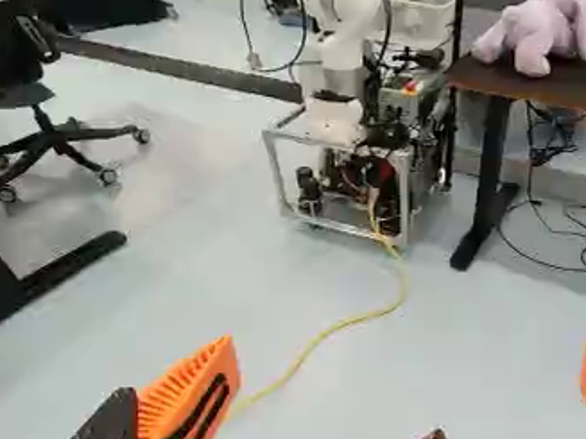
Which one is more in the foreground, the spot at (266, 305) or the spot at (416, 398)?
spot at (416, 398)
depth from camera for the purple plush toy
Report lengths in cm. Round it. Leave out the unit.
94
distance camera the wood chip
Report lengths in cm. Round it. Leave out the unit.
Not in frame
Camera-to-spot at (402, 115) range, in cm? Round it. Leave out the unit.
133
